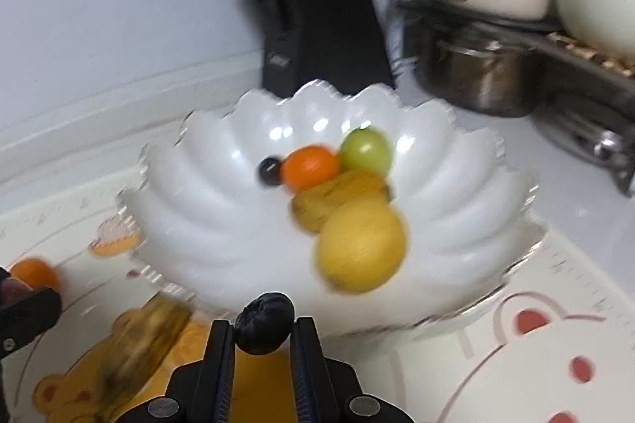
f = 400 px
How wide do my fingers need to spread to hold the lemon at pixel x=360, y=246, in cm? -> Maybe 5.7 centimetres.
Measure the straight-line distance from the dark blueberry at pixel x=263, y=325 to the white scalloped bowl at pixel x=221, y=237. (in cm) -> My estimate is 19.2 centimetres.
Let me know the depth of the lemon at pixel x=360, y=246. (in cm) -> About 22.0 centimetres.
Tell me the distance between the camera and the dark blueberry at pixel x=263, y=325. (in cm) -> Its depth is about 11.3 centimetres.
